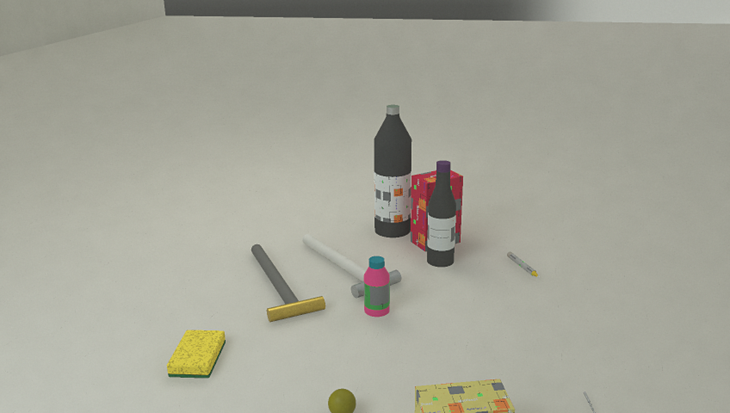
Which object lies further away from the lens, the ball located at (342, 401) or the spot at pixel (379, 194)? Answer: spot at pixel (379, 194)
Which object lies further away from the lens, the bottle located at (442, 219) or the spot at pixel (177, 377)? Answer: bottle located at (442, 219)
Which object lies further away from the lens, the spot at pixel (344, 205) or the marker located at (522, 264)? Answer: spot at pixel (344, 205)
Which object lies further away from the lens, the spot at pixel (632, 255) or the spot at pixel (601, 125)? Answer: spot at pixel (601, 125)
Which object lies further away from the lens, the spot at pixel (446, 254) or the spot at pixel (366, 195)? Answer: spot at pixel (366, 195)
Let me check the distance from the marker located at (522, 264) to the bottle located at (442, 219). [meters] Roughly is fine. Leave out the unit. Answer: 0.2
Tell me how far it is between the spot at pixel (344, 205) and the spot at pixel (366, 195). [meters] Roughly is fine. Leave out the unit. Answer: 0.1
Based on this photo, what's the distance between the spot at pixel (601, 125) and the ball located at (342, 401) (meters)? Roughly is fine. Leave out the unit. Answer: 1.9
